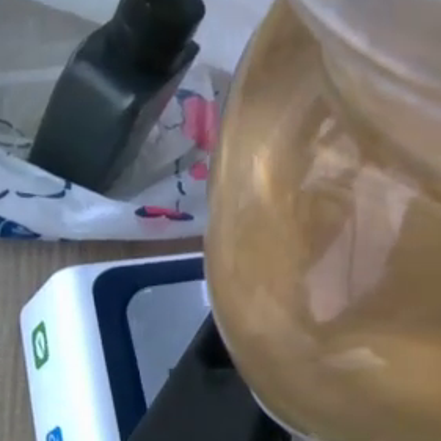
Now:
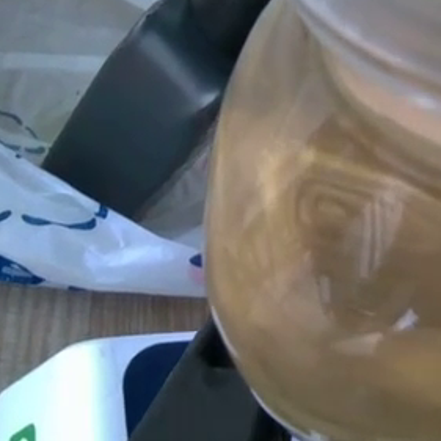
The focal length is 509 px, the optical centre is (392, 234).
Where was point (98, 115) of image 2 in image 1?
[59, 119]
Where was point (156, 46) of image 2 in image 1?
[86, 69]
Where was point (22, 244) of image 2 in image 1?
[20, 210]
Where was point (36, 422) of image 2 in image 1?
[46, 321]
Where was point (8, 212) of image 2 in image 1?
[7, 191]
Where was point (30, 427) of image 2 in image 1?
[42, 323]
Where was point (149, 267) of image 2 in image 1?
[110, 220]
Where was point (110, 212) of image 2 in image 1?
[73, 185]
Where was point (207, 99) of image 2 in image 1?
[129, 102]
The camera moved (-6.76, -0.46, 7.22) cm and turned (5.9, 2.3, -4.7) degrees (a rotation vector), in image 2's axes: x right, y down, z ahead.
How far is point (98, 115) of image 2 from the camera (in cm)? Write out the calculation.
Match in image 1: (59, 119)
Lens distortion: too large to triangulate
Depth by eye ≈ 16.7 cm
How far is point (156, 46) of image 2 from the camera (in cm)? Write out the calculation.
Match in image 1: (86, 69)
Lens distortion: too large to triangulate
Depth by eye ≈ 15.5 cm
